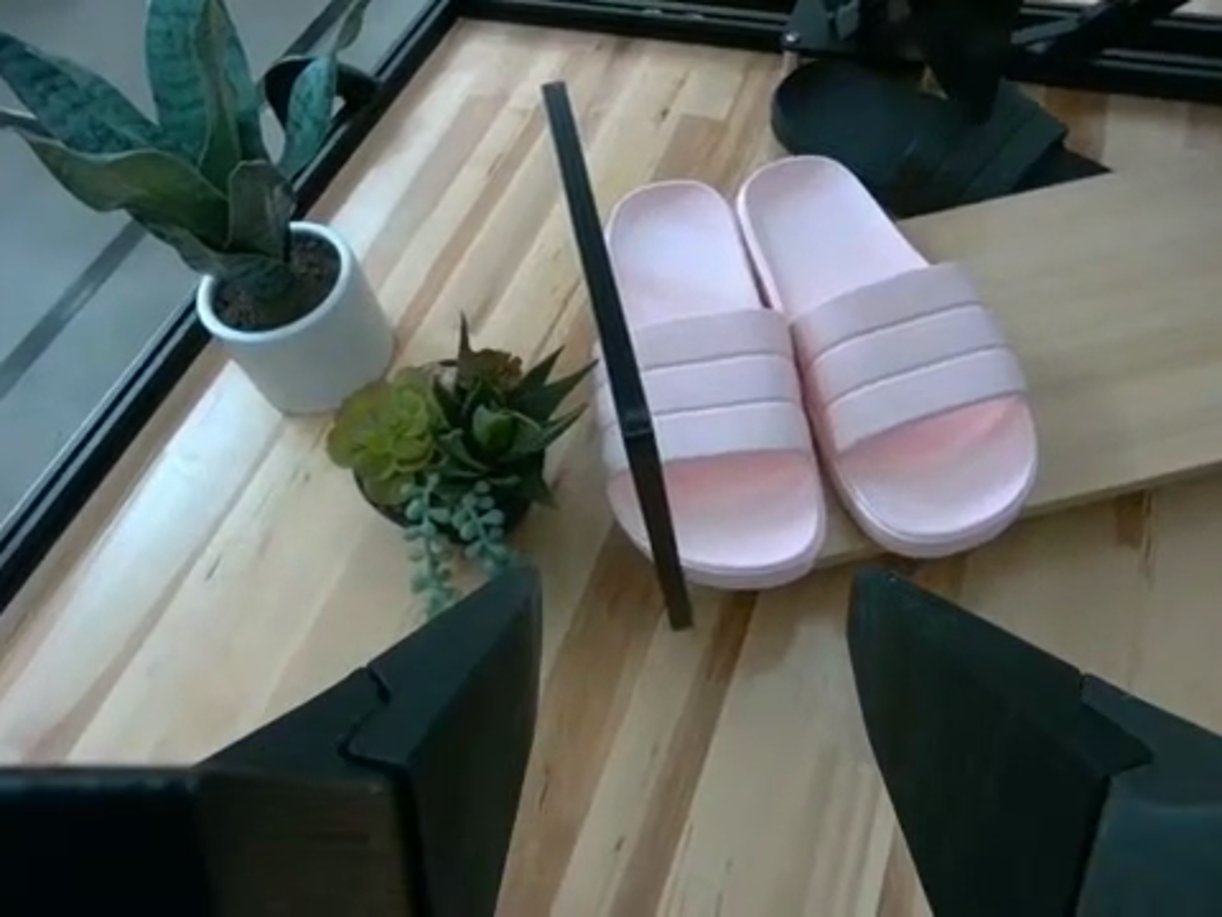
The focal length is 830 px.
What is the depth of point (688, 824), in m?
0.379
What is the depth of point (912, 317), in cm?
38.2
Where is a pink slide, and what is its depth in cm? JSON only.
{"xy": [912, 373], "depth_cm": 37.3}
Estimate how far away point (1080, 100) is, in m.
0.607
